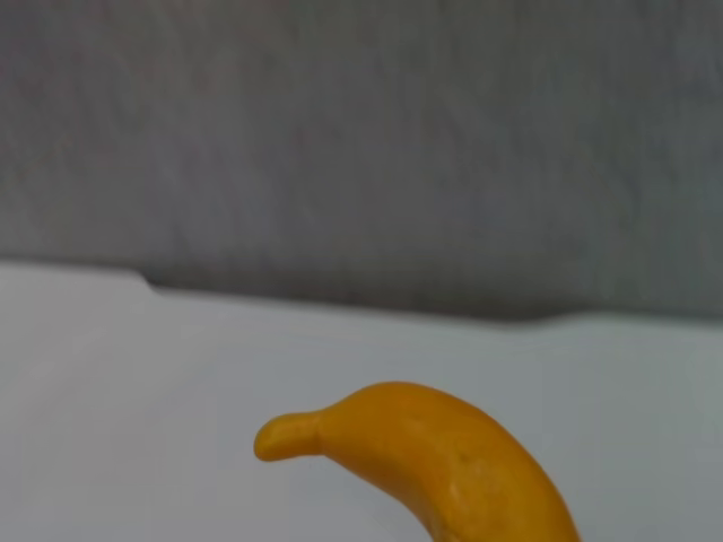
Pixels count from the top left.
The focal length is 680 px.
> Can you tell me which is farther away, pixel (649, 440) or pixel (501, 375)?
pixel (501, 375)
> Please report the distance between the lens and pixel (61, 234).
approx. 65.0 centimeters
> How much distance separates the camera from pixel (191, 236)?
approx. 58.5 centimeters
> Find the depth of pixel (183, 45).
approx. 50.4 centimeters
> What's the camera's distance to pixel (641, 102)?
approx. 39.3 centimeters
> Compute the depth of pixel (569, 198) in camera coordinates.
approx. 43.6 centimeters
